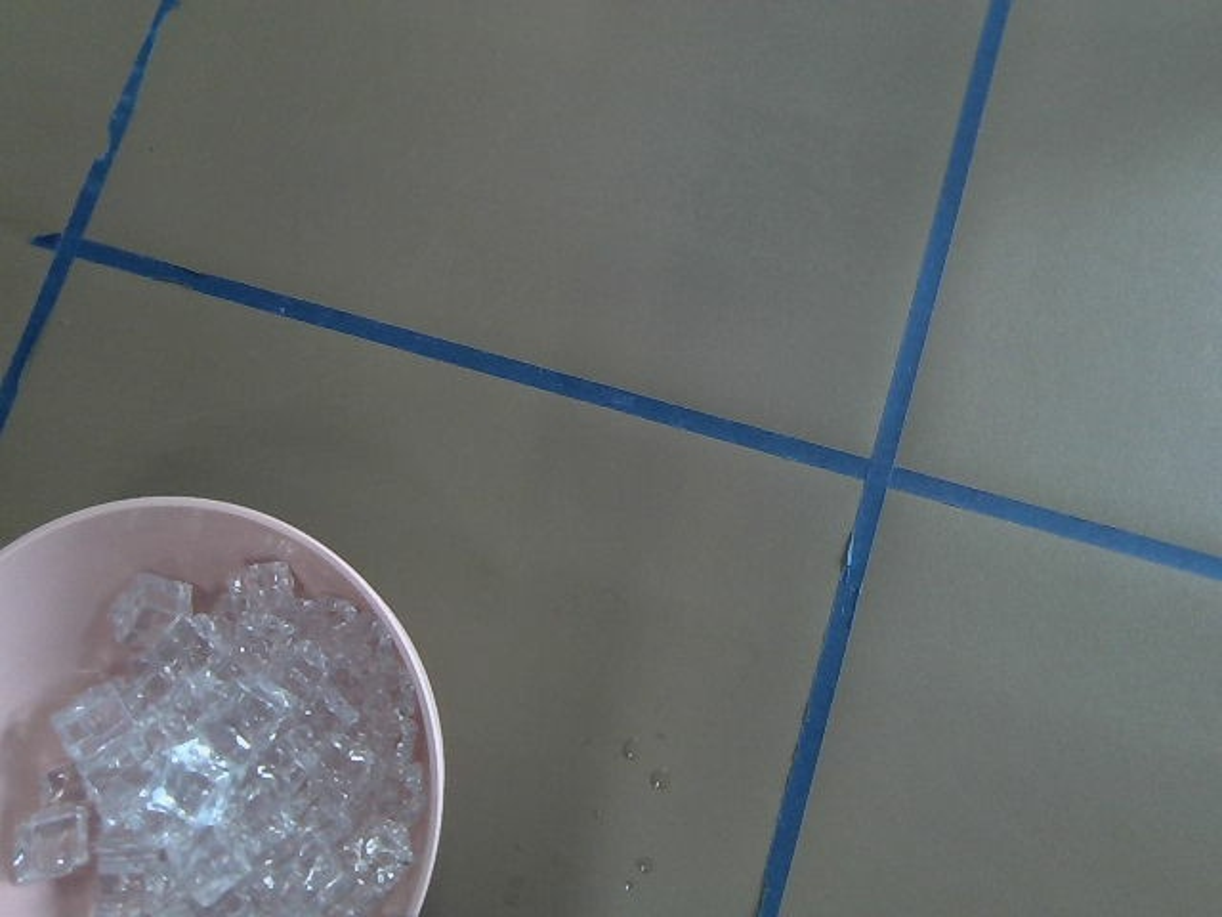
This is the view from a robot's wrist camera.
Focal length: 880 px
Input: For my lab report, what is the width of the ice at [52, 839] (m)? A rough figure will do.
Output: 0.03 m wide.
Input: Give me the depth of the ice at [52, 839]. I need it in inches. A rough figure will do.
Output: Maybe 14 in.
